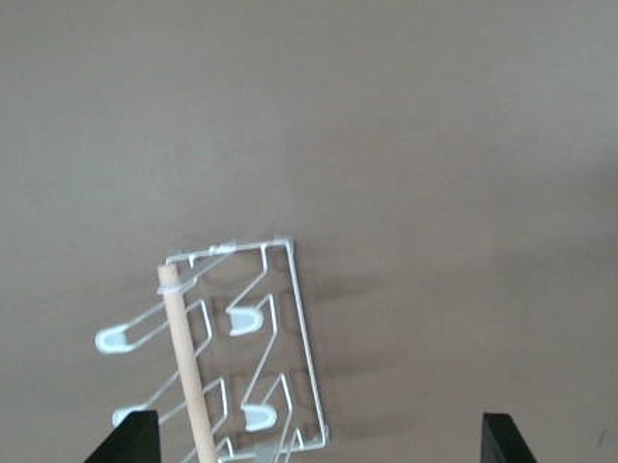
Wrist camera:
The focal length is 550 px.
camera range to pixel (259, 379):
0.598 meters
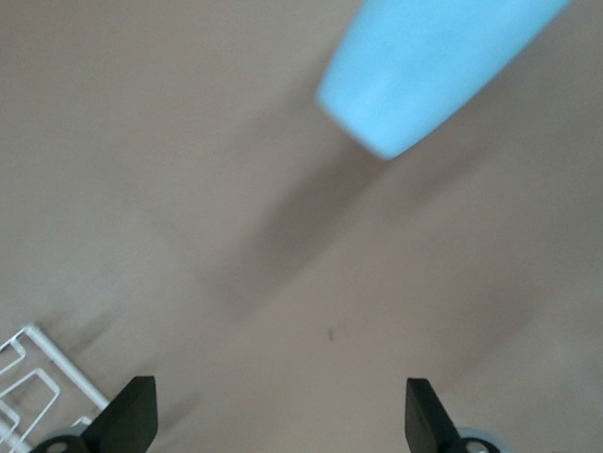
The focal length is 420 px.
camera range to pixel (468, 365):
0.584 meters
